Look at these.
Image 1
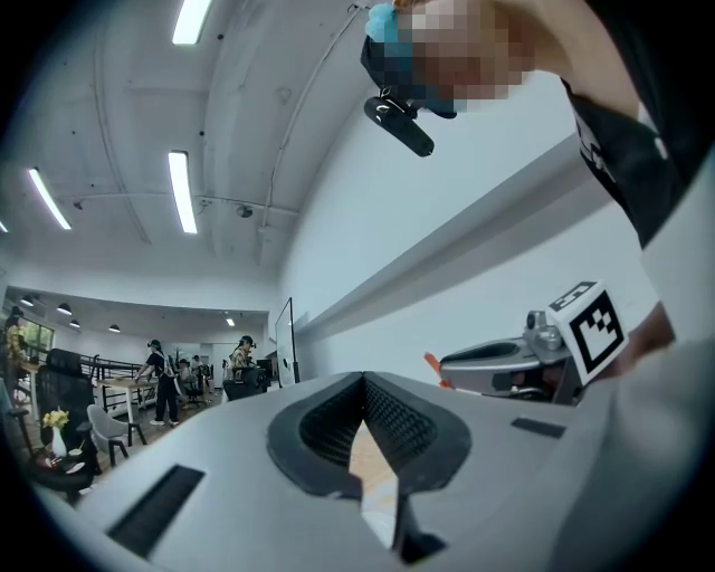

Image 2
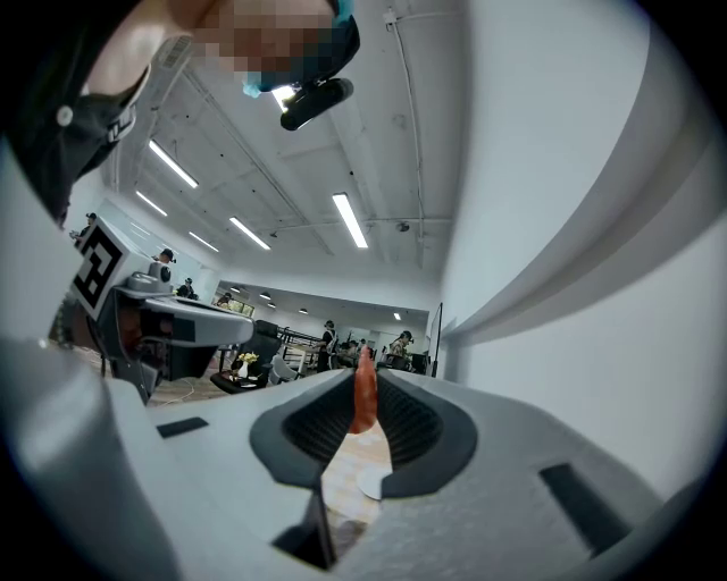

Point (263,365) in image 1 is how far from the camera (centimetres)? 373 centimeters from the camera.
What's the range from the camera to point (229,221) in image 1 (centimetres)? Around 216 centimeters.
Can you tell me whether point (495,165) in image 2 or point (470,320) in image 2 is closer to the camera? The nearer one is point (495,165) in image 2.
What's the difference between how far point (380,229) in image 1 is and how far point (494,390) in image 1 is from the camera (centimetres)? Looks like 62 centimeters.
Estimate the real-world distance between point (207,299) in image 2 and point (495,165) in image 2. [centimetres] 833 centimeters
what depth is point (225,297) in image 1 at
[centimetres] Looks like 264 centimeters.
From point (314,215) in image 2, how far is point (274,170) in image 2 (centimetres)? 118 centimeters
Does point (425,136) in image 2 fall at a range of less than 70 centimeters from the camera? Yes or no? No
